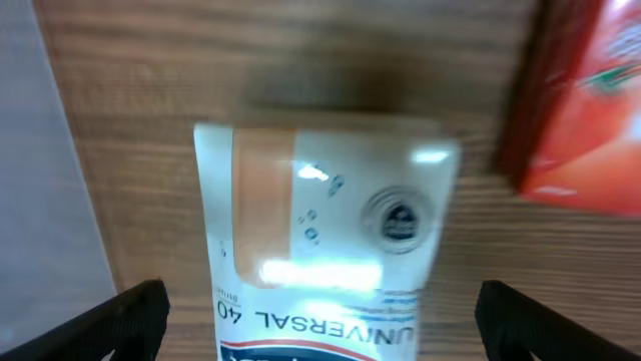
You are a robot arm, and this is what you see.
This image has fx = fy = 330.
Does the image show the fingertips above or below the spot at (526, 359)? In the image, the fingertips are above the spot at (526, 359).
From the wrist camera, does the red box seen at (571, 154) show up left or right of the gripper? Right.
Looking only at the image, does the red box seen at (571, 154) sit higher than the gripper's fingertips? Yes.
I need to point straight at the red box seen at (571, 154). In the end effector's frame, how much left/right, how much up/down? The in-plane displacement from the gripper axis to the red box seen at (571, 154) amounts to 2.9 inches right and 1.5 inches up.
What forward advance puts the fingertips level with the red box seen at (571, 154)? The red box seen at (571, 154) is 0.7 inches ahead.
